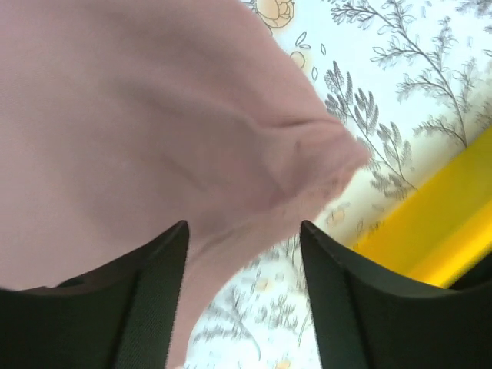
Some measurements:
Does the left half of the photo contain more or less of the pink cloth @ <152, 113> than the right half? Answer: more
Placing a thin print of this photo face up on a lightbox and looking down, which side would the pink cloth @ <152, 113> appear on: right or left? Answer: left
